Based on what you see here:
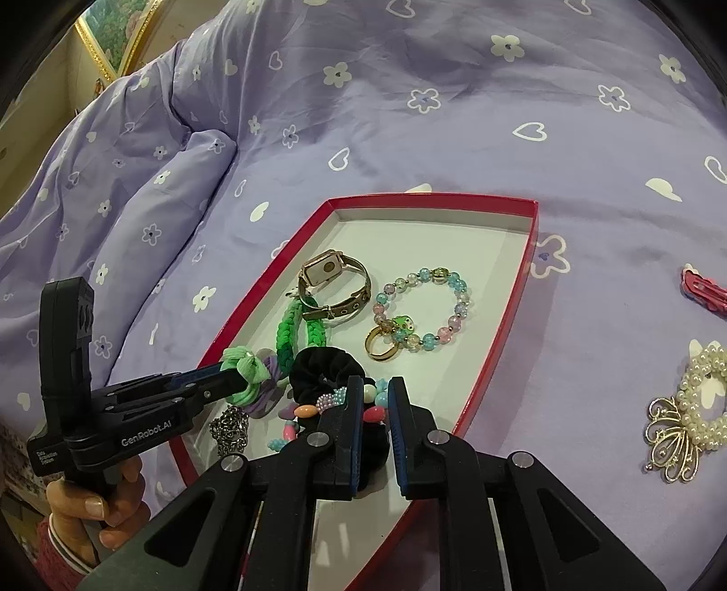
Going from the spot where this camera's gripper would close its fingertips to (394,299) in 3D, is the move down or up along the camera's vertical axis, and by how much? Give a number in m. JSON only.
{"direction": "up", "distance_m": 0.045}

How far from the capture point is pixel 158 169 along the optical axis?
21.28 inches

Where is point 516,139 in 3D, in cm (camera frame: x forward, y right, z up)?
(20.6, 14.3, 16.7)

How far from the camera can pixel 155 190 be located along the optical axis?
42.2cm

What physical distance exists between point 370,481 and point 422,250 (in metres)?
0.166

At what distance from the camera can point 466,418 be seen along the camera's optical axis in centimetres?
11.2

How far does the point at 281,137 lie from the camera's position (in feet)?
1.324

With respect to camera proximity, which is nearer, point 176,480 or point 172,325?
point 176,480

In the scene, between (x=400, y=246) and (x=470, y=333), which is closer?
(x=470, y=333)

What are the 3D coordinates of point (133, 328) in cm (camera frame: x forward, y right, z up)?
(39.7, -45.5, -3.2)

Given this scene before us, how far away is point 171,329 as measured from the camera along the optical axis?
0.324m

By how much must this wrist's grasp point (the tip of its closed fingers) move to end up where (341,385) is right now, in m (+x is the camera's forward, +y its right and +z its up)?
(0.020, -0.017, -0.004)

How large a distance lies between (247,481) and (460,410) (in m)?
0.105

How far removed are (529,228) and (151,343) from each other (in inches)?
19.31

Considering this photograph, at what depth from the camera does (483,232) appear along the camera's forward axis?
0.194 m

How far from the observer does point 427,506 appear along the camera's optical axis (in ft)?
0.348

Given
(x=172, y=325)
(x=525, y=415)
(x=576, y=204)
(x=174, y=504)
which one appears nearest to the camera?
(x=174, y=504)

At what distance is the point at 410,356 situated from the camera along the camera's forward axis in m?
0.164

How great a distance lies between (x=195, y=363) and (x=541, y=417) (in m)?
0.309

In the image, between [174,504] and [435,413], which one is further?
[435,413]

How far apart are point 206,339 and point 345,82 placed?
0.388 metres

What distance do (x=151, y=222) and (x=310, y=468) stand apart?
1.941 ft

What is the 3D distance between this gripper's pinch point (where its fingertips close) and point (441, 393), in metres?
0.040

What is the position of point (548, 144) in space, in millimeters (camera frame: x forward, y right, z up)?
(185, 166, 155)

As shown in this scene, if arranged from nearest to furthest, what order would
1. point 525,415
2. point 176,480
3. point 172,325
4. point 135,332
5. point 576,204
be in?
point 525,415
point 576,204
point 176,480
point 172,325
point 135,332

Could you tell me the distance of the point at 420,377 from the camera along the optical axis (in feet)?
0.501

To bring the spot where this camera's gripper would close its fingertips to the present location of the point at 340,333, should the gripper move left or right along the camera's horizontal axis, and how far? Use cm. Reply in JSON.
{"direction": "left", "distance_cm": 2.2}
